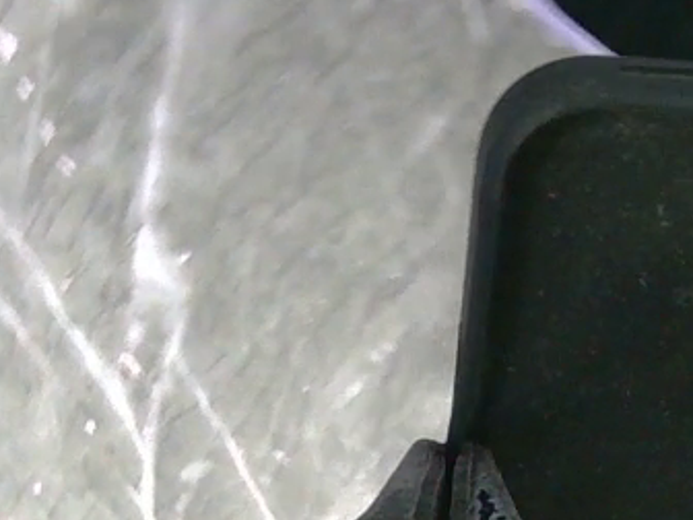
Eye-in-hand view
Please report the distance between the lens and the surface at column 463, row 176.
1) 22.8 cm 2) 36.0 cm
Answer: 1
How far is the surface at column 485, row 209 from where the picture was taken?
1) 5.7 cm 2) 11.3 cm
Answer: 2
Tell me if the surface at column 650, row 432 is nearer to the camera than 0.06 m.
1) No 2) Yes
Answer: 1
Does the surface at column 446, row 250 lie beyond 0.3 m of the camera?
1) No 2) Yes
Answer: 1
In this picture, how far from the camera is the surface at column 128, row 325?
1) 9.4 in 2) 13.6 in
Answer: 1
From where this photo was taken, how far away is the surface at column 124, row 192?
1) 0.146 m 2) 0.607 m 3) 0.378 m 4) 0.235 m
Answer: 4
